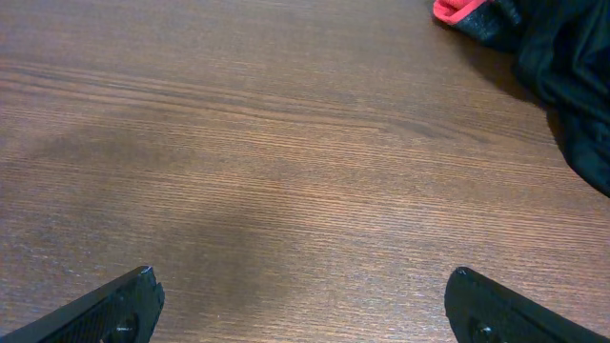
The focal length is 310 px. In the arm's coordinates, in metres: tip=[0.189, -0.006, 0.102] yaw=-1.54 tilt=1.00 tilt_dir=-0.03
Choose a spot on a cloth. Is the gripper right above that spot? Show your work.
Cloth: pixel (554, 31)
Spot straight below the gripper: (283, 324)
Error right in the picture ≈ 0.231 m
Error up in the picture ≈ 0.235 m
Picture right, in the arm's axes = (cos(yaw), sin(yaw)) = (cos(-1.54), sin(-1.54)) = (0.031, -1.000)
Picture up, in the arm's axes = (-sin(yaw), cos(yaw)) = (1.000, 0.031)
Move = error right · picture right + error up · picture up = 0.231 · (0.031, -1.000) + 0.235 · (1.000, 0.031) = (0.242, -0.224) m
New position = tip + move = (0.189, -0.006) + (0.242, -0.224) = (0.431, -0.230) m
Distance to move = √(0.242² + (-0.224)²) = 0.330 m
Lined up (within 0.02 m)? 0.330 ≥ 0.02, so no
